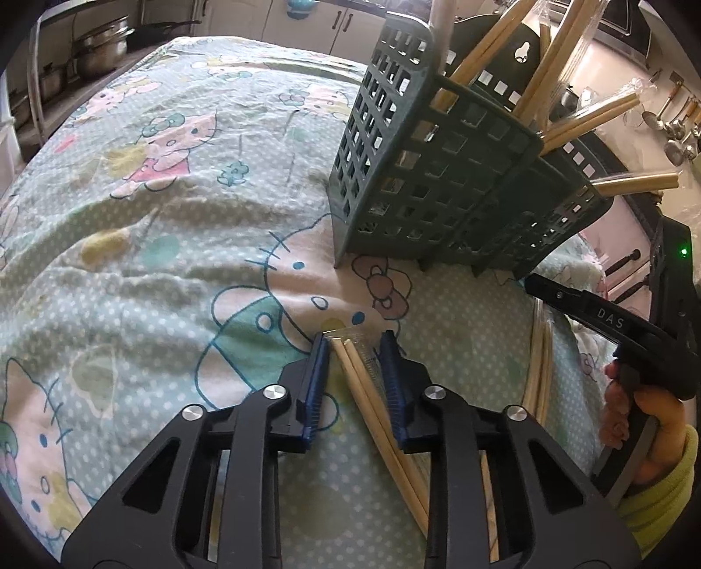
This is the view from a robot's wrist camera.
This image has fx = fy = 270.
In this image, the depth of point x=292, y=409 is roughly 0.08 m.
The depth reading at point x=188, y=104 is 0.18 m.
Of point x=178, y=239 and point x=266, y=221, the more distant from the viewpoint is point x=266, y=221.
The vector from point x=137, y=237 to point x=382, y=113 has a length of 0.13 m.
